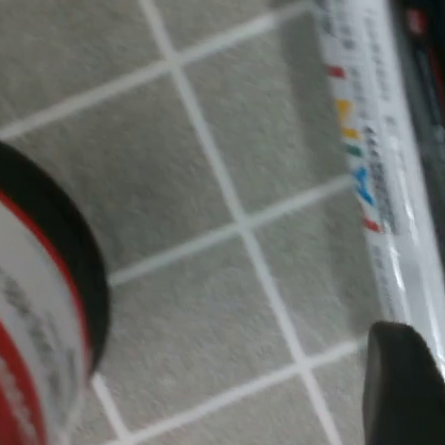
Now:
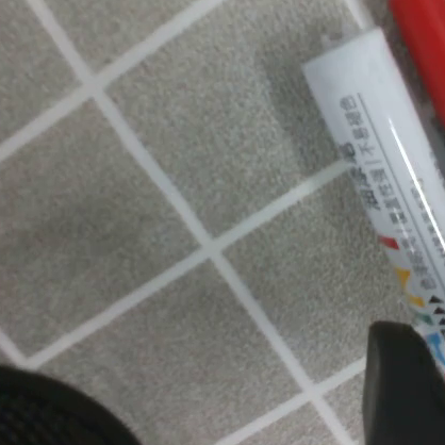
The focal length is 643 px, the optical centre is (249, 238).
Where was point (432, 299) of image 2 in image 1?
[366, 130]
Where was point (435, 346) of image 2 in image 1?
[360, 180]
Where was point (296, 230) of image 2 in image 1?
[252, 57]
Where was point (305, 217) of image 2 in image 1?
[262, 46]
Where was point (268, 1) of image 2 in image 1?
out of view
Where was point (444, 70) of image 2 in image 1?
out of view
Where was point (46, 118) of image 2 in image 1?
out of view
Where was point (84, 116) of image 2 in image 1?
out of view
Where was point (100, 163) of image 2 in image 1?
out of view
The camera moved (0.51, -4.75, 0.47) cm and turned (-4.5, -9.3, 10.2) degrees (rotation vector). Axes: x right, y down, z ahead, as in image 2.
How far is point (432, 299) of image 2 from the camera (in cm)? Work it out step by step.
In image 1: (366, 130)
Lens distortion: small
With the camera's turn undone = (366, 130) rotated by (4.5, 9.3, -10.2) degrees = (453, 42)
Shift in y = 42 − 299 = -257 px
Pixels from centre = 42 − 238 = -196 px
Depth = (focal length × move down − pixels from centre × move ahead) / shift = (643 × (-4.75) − (-196) × 0.47) / (-257) = (-3054.25 − (-92.12)) / (-257) = -2962.13 / (-257) = 11.5 cm
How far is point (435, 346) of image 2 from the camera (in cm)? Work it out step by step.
In image 1: (360, 180)
Lens distortion: small
With the camera's turn undone = (360, 180) rotated by (4.5, 9.3, -10.2) degrees = (455, 96)
Shift in y = 96 − 346 = -250 px
Pixels from centre = 96 − 238 = -142 px
Depth = (focal length × move down − pixels from centre × move ahead) / shift = (643 × (-4.75) − (-142) × 0.47) / (-250) = (-3054.25 − (-66.74)) / (-250) = -2987.51 / (-250) = 12.0 cm
